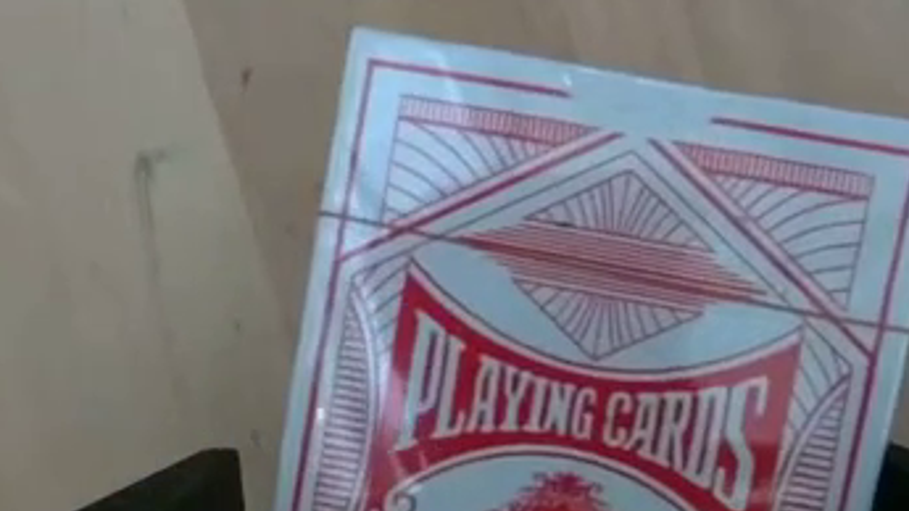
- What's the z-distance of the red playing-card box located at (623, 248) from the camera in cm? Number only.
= 9.0
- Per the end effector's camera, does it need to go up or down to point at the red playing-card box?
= up
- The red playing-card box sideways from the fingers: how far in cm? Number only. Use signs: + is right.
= 0.7
